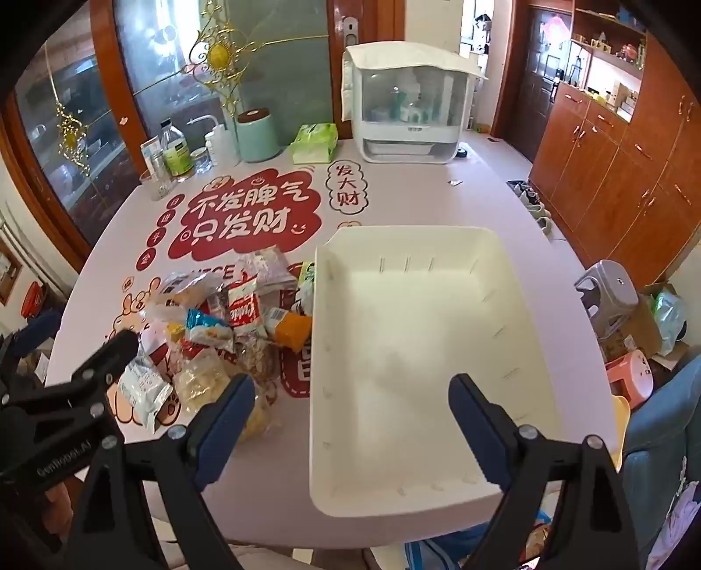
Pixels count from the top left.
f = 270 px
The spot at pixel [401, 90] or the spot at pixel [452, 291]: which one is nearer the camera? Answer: spot at pixel [452, 291]
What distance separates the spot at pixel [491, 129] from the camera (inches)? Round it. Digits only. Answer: 94
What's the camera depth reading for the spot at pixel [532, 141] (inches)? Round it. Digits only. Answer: 77
